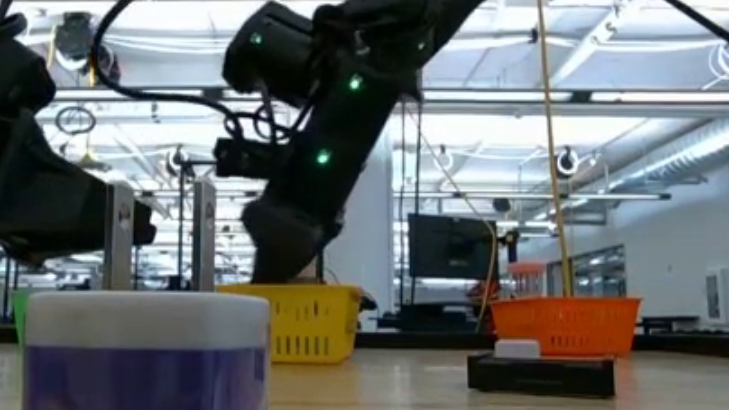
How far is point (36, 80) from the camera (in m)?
0.346
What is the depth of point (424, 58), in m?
0.476
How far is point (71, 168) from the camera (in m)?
0.303
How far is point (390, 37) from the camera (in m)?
0.436
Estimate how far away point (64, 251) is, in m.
0.351
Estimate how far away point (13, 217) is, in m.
0.286
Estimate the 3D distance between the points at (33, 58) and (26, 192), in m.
0.081
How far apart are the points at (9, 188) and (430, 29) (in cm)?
31.0
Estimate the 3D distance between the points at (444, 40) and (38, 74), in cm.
30.6
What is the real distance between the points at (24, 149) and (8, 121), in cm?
1.5
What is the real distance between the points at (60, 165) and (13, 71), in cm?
6.6
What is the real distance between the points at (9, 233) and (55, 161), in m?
0.077
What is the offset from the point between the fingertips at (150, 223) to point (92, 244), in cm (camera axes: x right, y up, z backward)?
-3.7, -1.2, -1.1
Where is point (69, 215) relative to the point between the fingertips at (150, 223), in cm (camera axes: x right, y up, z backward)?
-3.2, 0.2, 3.5
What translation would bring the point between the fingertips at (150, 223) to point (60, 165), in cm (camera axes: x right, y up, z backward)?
-3.7, 2.8, 3.4
